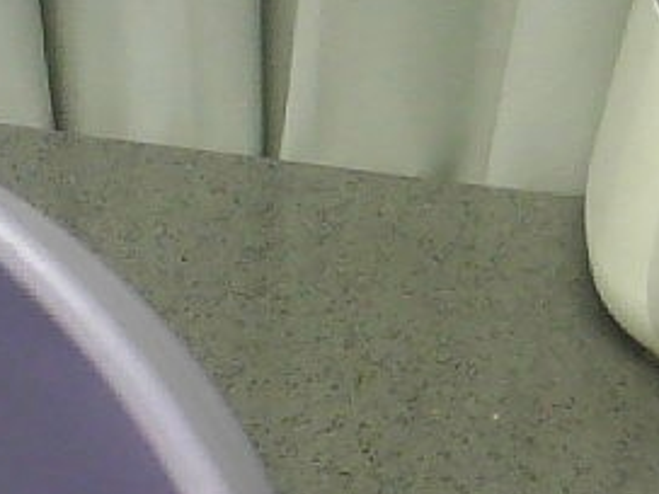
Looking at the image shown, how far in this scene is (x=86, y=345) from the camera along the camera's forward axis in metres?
0.095

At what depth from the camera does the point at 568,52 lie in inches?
26.00

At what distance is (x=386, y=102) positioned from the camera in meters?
0.700

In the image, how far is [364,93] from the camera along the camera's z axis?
697mm

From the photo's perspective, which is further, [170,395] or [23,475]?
[23,475]

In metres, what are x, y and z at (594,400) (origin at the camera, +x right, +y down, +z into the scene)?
(0.125, 0.072, 0.560)

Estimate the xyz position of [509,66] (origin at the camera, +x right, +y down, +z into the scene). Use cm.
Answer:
(10.0, -10.0, 67.8)

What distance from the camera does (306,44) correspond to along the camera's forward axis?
0.684m

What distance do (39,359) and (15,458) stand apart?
16 mm

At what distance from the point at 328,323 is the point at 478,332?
7.6 centimetres

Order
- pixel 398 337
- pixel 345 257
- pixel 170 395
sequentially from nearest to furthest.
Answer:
pixel 170 395 → pixel 398 337 → pixel 345 257

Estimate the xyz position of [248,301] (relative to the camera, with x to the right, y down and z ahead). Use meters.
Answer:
(-0.042, 0.028, 0.613)

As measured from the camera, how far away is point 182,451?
0.090 m

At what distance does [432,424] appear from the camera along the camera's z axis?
0.544m

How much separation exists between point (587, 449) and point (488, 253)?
0.153 meters

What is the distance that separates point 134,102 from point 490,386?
300 mm

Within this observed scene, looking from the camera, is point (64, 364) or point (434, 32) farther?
point (434, 32)

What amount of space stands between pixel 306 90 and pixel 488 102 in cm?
10.5

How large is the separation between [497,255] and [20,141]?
29.7 centimetres

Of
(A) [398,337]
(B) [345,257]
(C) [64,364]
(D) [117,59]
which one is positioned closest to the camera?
(C) [64,364]

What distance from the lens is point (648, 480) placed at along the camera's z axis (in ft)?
1.703

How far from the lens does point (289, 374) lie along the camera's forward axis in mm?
568

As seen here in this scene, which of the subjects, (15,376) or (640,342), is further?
(640,342)
